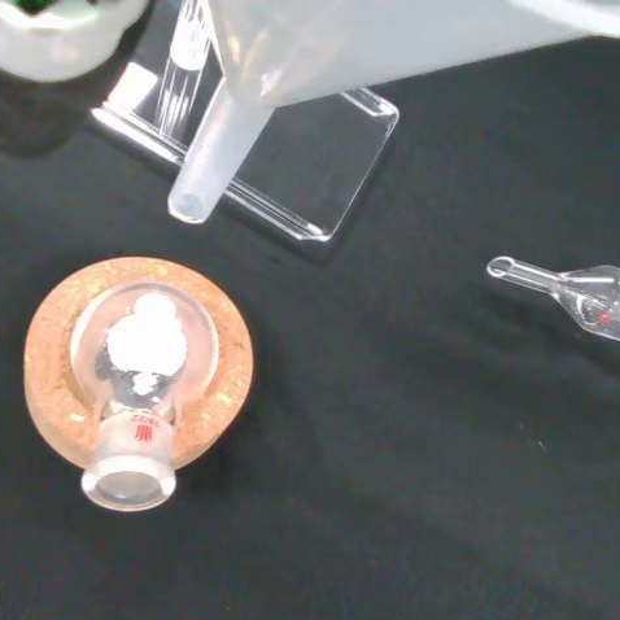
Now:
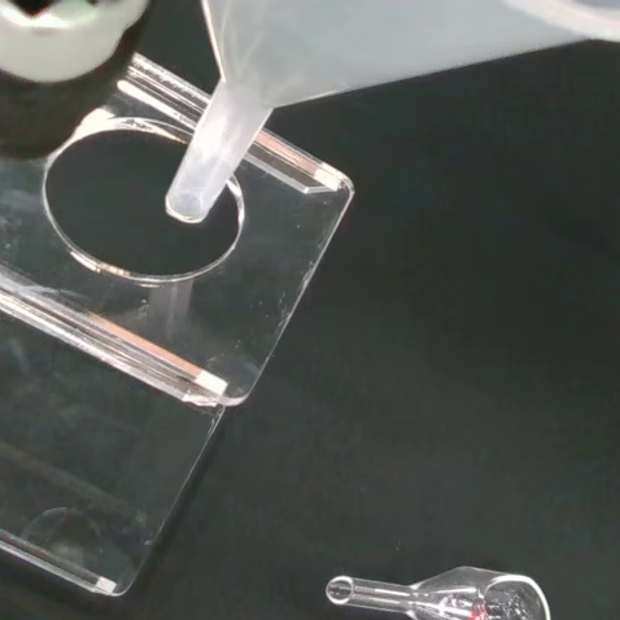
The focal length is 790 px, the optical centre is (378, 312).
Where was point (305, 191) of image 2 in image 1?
out of view
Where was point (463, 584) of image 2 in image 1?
[604, 277]
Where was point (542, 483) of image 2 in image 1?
out of view
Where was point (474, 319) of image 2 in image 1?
[602, 89]
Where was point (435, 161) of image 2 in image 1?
out of view
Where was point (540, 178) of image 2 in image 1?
out of view
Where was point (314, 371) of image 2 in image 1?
[468, 106]
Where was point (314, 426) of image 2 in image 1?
[470, 149]
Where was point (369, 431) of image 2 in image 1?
[515, 161]
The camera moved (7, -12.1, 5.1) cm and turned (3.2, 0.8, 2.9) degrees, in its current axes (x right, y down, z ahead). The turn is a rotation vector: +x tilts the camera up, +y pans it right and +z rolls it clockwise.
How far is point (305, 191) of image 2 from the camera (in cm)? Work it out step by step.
Same point in image 1: out of view, so can't triangulate
Depth by eye ~ 21.1 cm
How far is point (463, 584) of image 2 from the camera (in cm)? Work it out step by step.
Same point in image 1: (604, 277)
Lens distortion: small
Without the rotation = (604, 277) rotated by (-3.2, -0.8, -2.9) degrees = (591, 310)
Disparity in y = 310 - 584 = -274 px
Pixels from centre = 310 - 312 = -2 px
Depth = (focal length * move down - pixels from centre * move ahead) / disparity = (790 * (-12.1) - (-2) * 5.1) / (-274) = (-9559 - (-10.2)) / (-274) = -9548.8 / (-274) = 34.8 cm
